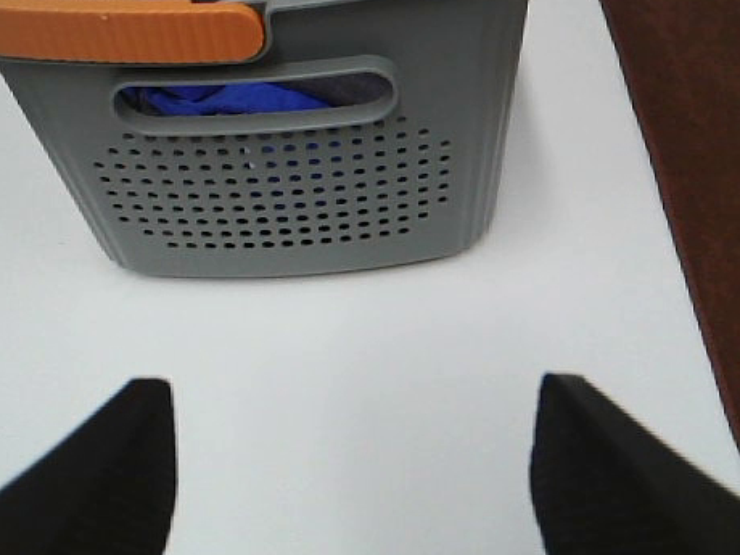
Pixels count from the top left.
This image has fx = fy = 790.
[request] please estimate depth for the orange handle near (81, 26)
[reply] about 29.3 cm
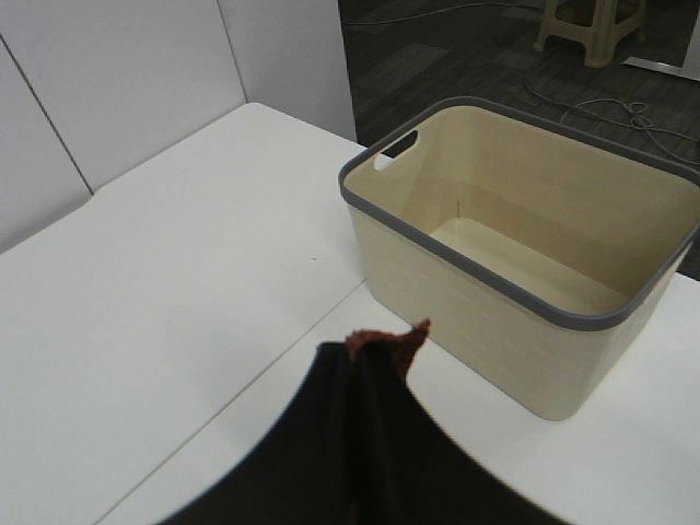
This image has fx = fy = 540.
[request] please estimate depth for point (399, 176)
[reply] about 75.1 cm
